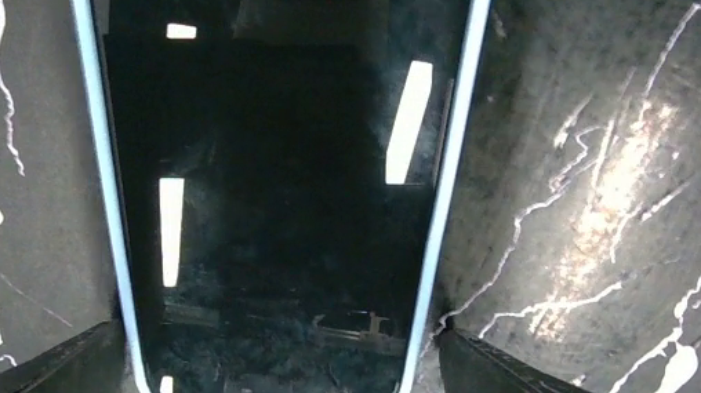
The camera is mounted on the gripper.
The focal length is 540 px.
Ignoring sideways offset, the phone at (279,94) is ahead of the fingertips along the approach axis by 13 mm.
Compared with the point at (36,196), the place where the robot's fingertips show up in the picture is lower.
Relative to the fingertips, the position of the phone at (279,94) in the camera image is higher.
